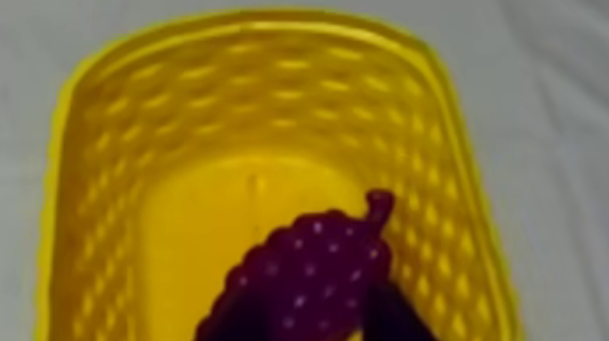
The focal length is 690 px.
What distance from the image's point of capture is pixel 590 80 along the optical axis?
444 mm

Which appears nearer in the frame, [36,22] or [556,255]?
[556,255]

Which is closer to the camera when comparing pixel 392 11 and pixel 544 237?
pixel 544 237

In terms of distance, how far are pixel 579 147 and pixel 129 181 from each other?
276 mm

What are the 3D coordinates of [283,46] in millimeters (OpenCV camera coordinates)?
(-11, -63, 345)

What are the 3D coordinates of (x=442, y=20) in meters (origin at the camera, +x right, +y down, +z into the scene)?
(0.097, -0.106, 0.469)

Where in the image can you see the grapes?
[315, 274]

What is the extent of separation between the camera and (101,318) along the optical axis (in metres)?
0.296

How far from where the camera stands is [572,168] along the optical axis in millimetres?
406

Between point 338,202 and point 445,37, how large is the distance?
6.02 inches

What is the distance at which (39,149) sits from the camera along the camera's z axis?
40.5 centimetres

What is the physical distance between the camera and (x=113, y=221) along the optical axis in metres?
0.342

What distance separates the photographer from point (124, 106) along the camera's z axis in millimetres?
336

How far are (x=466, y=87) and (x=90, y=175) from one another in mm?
246

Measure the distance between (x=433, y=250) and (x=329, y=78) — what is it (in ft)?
0.348

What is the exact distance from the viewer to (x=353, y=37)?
0.337 m

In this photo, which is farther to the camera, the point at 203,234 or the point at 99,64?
the point at 203,234

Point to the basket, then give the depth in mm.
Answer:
[103,168], 336 mm

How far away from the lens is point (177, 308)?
35.2cm
